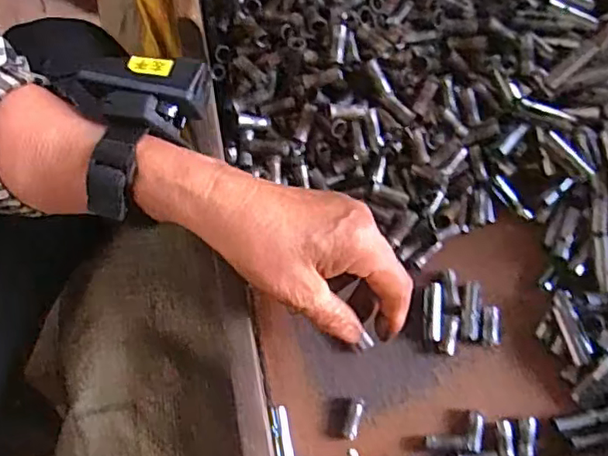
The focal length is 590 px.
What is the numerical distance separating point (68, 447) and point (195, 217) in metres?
0.201

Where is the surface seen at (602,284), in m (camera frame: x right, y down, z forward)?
(0.190, 0.036, 0.392)

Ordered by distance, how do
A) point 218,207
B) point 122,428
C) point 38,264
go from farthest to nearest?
1. point 38,264
2. point 122,428
3. point 218,207

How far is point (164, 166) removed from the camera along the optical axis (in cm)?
30.5

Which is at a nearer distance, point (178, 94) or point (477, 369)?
point (178, 94)

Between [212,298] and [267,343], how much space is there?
0.050 m

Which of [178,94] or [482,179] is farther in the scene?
[482,179]

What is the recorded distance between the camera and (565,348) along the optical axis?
39.1cm

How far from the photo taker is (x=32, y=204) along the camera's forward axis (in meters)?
0.339

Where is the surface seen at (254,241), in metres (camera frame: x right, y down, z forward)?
(-0.026, 0.007, 0.302)

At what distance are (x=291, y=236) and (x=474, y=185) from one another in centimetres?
17.0

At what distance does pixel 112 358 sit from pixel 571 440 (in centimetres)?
29.8

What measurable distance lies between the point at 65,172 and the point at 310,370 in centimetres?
20.1

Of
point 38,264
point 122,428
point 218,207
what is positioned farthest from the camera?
point 38,264

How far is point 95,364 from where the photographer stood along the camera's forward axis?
389mm

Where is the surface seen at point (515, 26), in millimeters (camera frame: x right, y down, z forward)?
(143, -137, 415)

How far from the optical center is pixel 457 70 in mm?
416

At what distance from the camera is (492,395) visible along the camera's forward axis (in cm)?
39.0

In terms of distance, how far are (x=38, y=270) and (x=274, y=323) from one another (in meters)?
0.198

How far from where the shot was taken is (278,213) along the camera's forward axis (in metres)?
0.308

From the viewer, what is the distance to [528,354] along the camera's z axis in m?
0.399

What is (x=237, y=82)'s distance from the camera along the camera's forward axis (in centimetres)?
40.5
